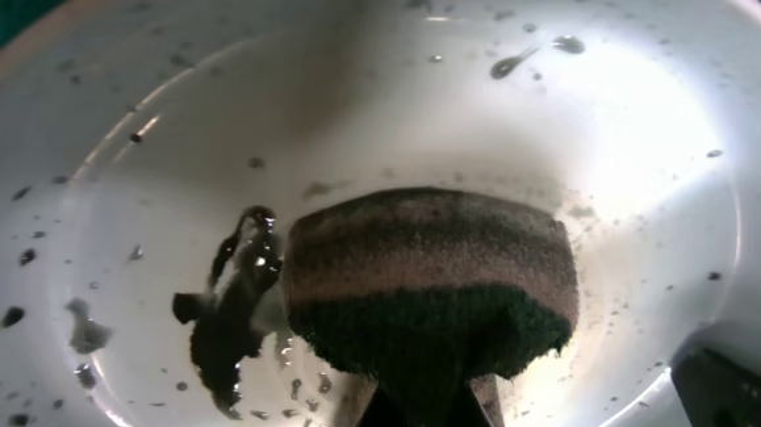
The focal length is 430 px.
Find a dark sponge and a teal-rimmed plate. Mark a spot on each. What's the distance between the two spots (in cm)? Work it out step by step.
Dark sponge: pixel (434, 284), depth ≈ 7.5 cm
Teal-rimmed plate: pixel (657, 157), depth ≈ 8.6 cm
Offset in the image plane ≈ 5.2 cm
Depth offset = 8.6 − 7.5 = 1.1 cm
Distance = √(offset in the image plane² + depth offset²) = √(5.2² + 1.1²) = 5.3 cm
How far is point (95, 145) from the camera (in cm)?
7.1
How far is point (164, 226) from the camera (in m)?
0.082
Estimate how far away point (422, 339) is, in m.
0.075
